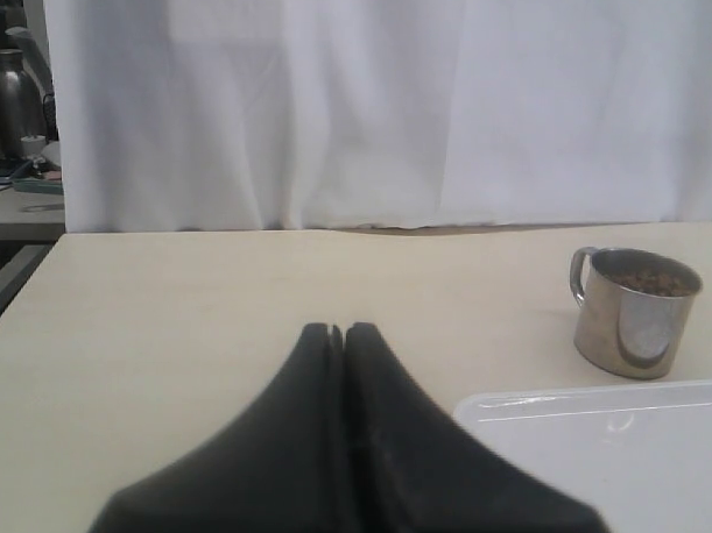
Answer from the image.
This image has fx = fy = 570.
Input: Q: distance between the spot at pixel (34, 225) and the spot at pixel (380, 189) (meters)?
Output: Around 0.456 meters.
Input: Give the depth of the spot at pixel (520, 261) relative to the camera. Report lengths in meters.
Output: Approximately 0.645 meters.
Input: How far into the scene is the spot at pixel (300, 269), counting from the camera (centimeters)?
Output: Roughly 61.3 centimeters.
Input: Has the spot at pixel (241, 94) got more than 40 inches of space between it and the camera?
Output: no
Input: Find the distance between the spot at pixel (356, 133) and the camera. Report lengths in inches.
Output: 25.1 inches.
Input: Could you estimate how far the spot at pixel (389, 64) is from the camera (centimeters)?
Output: Depth: 60.4 centimeters.
